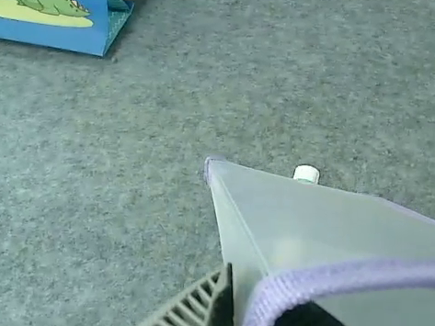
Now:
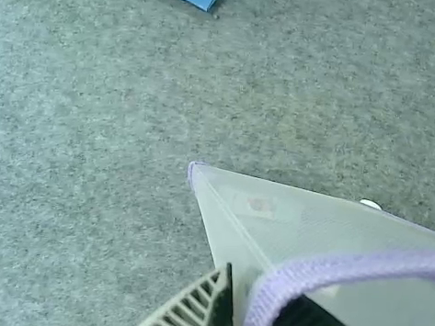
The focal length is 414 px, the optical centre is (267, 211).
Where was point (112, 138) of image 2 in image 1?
[34, 187]
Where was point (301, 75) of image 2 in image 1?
[207, 84]
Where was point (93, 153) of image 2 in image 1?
[17, 207]
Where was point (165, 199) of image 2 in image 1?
[100, 228]
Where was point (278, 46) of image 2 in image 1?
[178, 67]
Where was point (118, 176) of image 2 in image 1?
[47, 221]
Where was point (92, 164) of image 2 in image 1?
[18, 217]
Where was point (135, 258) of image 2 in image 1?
[81, 293]
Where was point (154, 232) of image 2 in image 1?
[96, 262]
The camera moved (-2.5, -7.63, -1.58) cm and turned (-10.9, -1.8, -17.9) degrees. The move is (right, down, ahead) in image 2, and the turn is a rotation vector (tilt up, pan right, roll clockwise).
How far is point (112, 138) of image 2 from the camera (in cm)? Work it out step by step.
In image 1: (34, 187)
Lens distortion: small
With the camera's turn undone = (34, 187) rotated by (10.9, 1.8, 17.9) degrees = (72, 37)
Parallax in y = 37 - 138 = -101 px
Pixels from centre = 37 - 211 = -174 px
Depth = (focal length * move down - pixels from centre * move ahead) / parallax = (414 * (-7.63) - (-174) * (-1.58)) / (-101) = (-3158.82 - 274.92) / (-101) = -3433.74 / (-101) = 34.0 cm
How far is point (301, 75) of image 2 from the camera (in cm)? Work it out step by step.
In image 1: (207, 84)
Lens distortion: small
With the camera's turn undone = (207, 84) rotated by (10.9, 1.8, 17.9) degrees = (274, -19)
Parallax in y = -19 - 75 = -94 px
Pixels from centre = -19 - 211 = -230 px
Depth = (focal length * move down - pixels from centre * move ahead) / parallax = (414 * (-7.63) - (-230) * (-1.58)) / (-94) = (-3158.82 - 363.4) / (-94) = -3522.22 / (-94) = 37.5 cm
